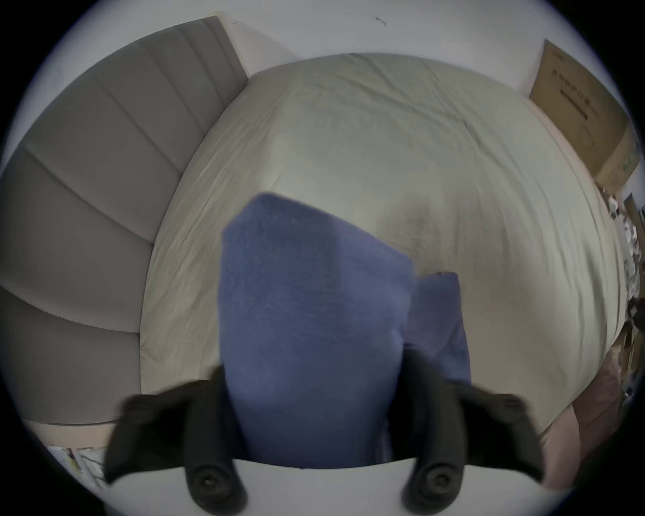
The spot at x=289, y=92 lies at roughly 354 mm from the camera.
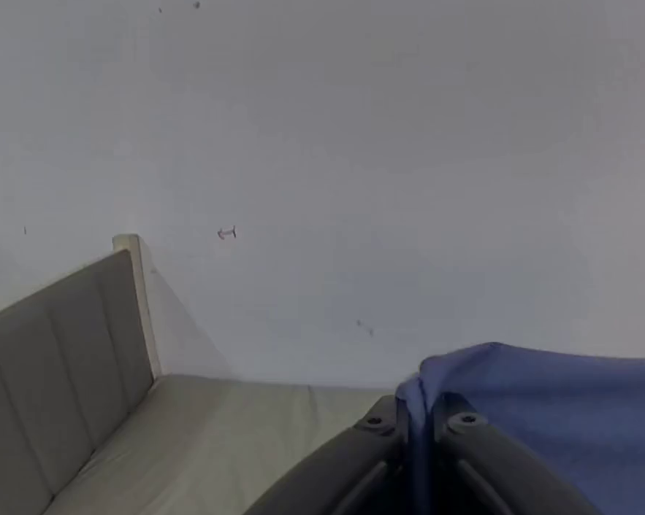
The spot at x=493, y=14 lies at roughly 747 mm from the camera.
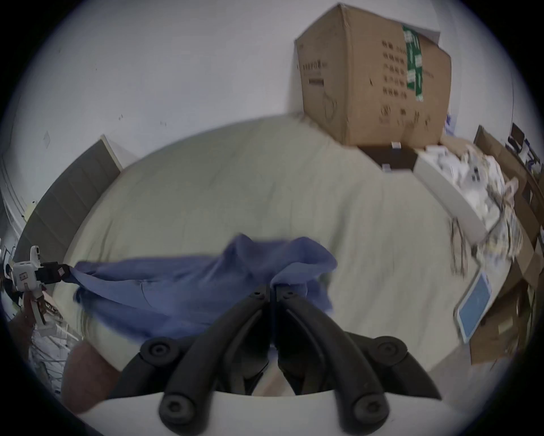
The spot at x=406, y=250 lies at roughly 207 mm from the camera.
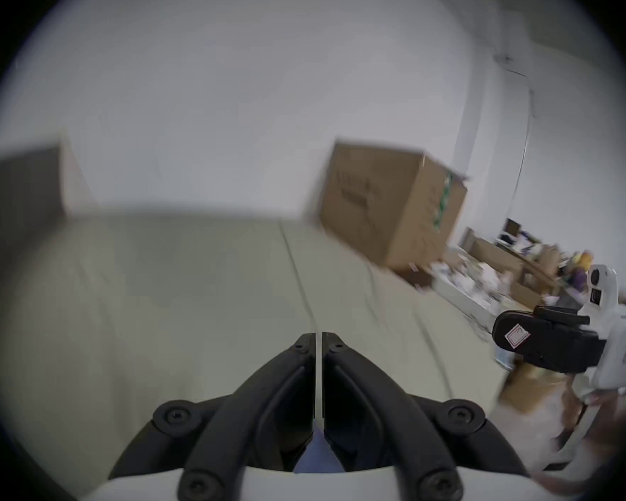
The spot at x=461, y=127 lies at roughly 1538 mm from the camera.
